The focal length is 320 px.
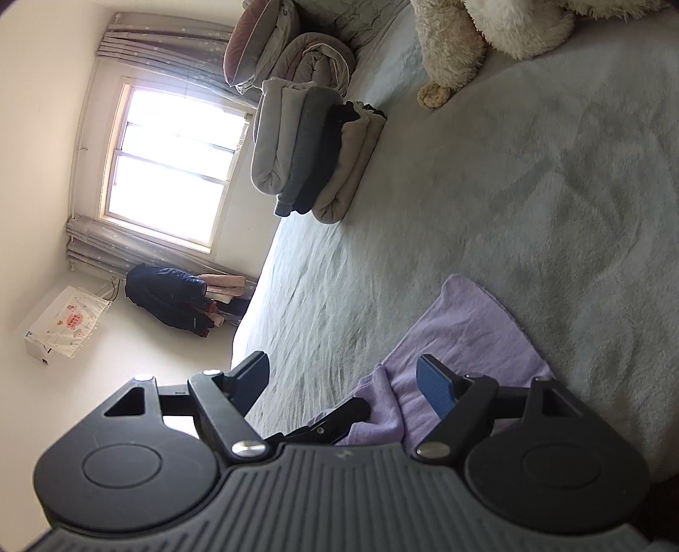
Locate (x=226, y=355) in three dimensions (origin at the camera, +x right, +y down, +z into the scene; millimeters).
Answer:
(-1092, 699, 2829)

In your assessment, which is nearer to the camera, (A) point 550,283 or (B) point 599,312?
(B) point 599,312

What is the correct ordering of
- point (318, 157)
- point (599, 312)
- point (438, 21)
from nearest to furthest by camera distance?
point (599, 312)
point (438, 21)
point (318, 157)

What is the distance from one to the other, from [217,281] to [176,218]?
0.789 m

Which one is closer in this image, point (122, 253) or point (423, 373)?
point (423, 373)

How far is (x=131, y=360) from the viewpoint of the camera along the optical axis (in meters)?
2.241

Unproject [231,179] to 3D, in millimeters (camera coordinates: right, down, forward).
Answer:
(-982, -920, 2620)

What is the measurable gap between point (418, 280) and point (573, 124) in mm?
150

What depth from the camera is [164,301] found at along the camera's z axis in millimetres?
2619

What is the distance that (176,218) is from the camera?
9.211ft

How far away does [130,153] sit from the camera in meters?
2.385

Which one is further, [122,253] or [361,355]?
[122,253]

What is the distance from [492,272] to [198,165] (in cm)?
303.9

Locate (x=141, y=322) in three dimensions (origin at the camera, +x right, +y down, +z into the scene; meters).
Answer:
(-1.955, 0.392, 2.630)

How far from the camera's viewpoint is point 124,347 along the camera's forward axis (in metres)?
2.303

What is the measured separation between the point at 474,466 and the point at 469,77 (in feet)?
0.915

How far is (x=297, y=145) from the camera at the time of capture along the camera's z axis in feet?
1.394

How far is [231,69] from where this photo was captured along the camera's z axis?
0.859 m

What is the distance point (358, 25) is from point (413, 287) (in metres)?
0.903

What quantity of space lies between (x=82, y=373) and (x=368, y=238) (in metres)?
2.705

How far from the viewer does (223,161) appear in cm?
264.3

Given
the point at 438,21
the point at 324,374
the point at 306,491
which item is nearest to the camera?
the point at 306,491

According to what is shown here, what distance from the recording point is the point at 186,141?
2475 millimetres
